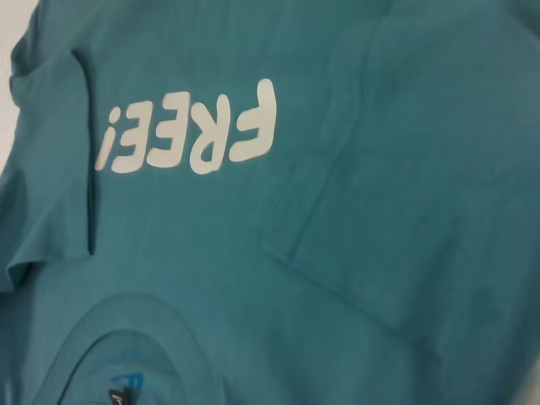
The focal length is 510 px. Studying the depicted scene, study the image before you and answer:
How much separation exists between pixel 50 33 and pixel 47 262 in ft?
0.787

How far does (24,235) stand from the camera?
0.442 metres

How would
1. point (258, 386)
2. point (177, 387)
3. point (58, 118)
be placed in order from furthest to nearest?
1. point (58, 118)
2. point (177, 387)
3. point (258, 386)

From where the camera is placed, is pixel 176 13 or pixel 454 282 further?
pixel 176 13

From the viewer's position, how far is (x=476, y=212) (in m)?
0.212

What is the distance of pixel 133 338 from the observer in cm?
33.4

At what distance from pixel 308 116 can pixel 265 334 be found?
12.1 cm

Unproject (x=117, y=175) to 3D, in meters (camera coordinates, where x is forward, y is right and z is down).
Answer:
(0.390, -0.120, -0.022)

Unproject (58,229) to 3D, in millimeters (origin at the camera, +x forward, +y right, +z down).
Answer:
(412, -173, 20)

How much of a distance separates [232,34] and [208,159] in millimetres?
85

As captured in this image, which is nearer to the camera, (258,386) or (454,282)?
(454,282)

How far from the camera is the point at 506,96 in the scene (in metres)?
0.210

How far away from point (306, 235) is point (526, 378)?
11.9 cm

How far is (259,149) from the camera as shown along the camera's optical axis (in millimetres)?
304

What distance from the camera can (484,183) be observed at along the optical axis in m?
0.211

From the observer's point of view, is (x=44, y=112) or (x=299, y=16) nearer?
(x=299, y=16)

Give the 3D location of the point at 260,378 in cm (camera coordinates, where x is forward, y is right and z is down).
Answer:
(26.3, -0.8, 8.9)

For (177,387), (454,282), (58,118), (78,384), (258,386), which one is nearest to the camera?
(454,282)

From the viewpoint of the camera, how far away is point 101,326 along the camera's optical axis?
0.357 meters

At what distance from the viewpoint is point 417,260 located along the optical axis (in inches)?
8.90

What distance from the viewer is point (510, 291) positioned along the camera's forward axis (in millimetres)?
197

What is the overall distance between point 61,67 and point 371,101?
0.322 metres

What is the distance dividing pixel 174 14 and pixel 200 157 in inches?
4.90
